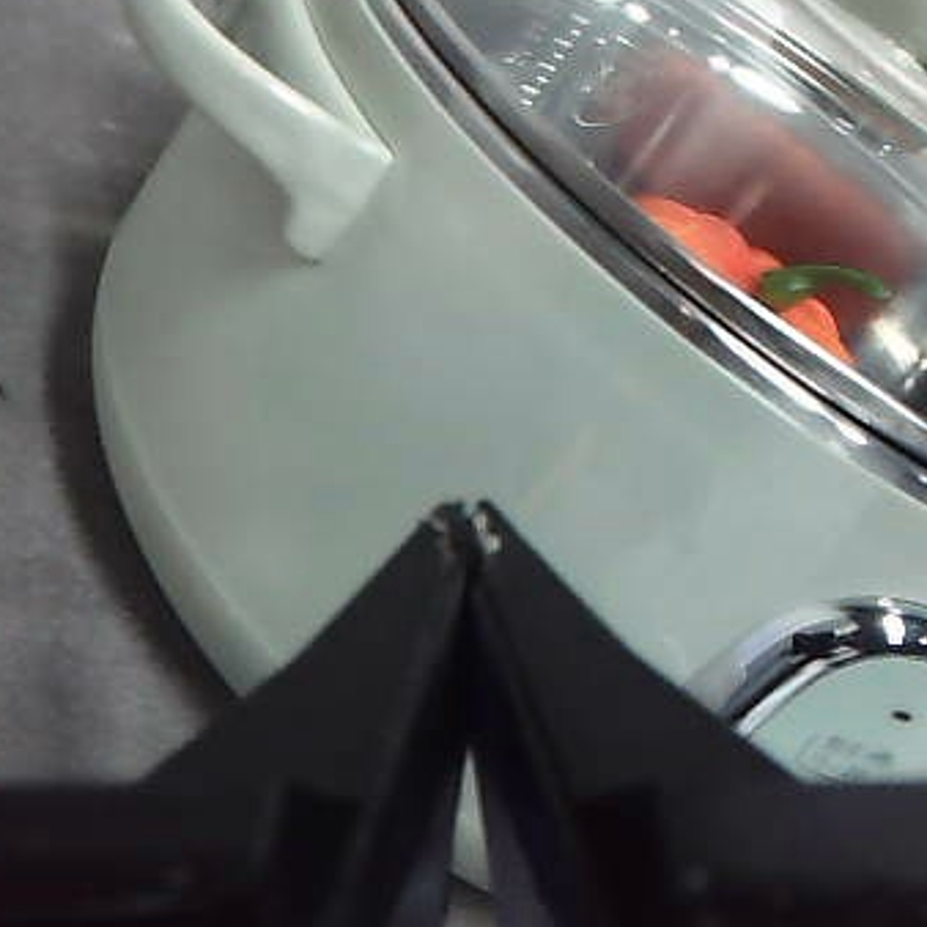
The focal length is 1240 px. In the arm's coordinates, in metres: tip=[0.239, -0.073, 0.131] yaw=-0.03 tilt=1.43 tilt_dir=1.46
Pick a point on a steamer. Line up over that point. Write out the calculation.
Steamer: at (445, 377)
Where the gripper would land: below the image
Offset right in the image ≈ 0.008 m
Offset up in the image ≈ 0.063 m
Image right, in the arm's axes = (cos(yaw), sin(yaw)) = (cos(-0.03), sin(-0.03)) = (1.000, -0.030)
Image up, in the arm's axes = (-sin(yaw), cos(yaw)) = (0.030, 1.000)
Move = offset right · image right + offset up · image up = 0.008 · (1.000, -0.030) + 0.063 · (0.030, 1.000) = (0.010, 0.063) m
Goal = tip + move = (0.239, -0.073) + (0.010, 0.063) = (0.249, -0.010) m
Length of the move = √(0.010² + 0.063²) = 0.064 m
Lined up already (within 0.02 m)? 0.064 ≥ 0.02, so no
